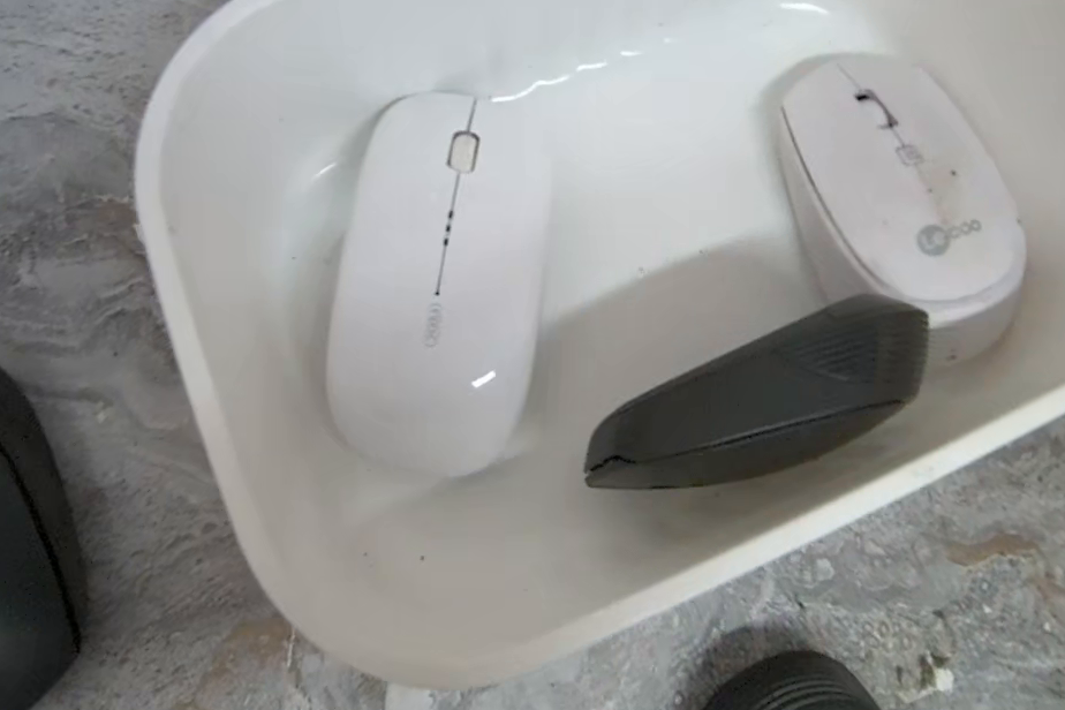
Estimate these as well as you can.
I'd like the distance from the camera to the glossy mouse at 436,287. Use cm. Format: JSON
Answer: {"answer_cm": 20.9}
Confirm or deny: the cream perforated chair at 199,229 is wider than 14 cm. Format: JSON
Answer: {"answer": null}
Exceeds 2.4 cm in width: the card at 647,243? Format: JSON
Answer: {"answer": null}
